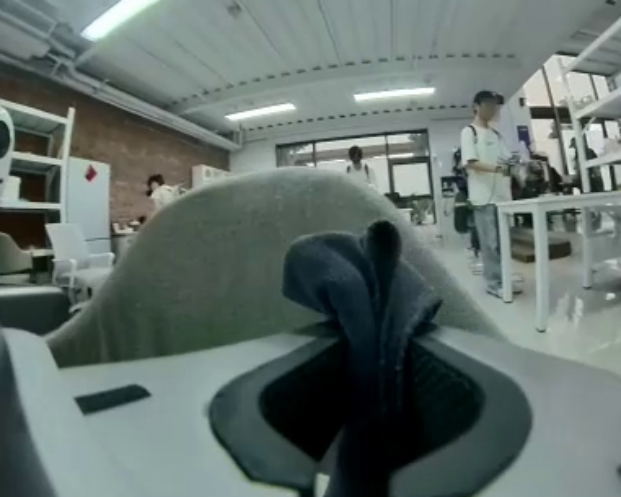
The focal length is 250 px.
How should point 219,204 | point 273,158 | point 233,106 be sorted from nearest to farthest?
1. point 219,204
2. point 233,106
3. point 273,158

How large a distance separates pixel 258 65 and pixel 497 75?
3780mm

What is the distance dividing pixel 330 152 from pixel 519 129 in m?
4.272

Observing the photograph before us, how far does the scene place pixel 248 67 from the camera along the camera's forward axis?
2981mm

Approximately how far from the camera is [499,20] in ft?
4.920

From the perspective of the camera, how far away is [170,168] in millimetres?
4214

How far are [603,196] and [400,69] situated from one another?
3.061 m

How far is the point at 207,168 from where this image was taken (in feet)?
15.839

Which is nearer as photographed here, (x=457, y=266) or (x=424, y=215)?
(x=457, y=266)

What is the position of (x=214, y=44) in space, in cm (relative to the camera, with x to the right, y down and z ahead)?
(-134.1, -239.4, 243.6)

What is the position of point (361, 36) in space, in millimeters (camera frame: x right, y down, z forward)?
(481, -2548, 2274)

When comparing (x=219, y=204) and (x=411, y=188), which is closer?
(x=219, y=204)

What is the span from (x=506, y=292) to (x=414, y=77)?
346.3 cm

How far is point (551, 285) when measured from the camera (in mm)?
1540

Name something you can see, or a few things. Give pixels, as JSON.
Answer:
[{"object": "cloth", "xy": [369, 282]}, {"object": "white table", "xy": [582, 207]}]

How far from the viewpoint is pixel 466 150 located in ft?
5.218

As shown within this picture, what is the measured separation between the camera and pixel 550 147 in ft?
11.822

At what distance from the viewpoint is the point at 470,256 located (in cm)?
324.8
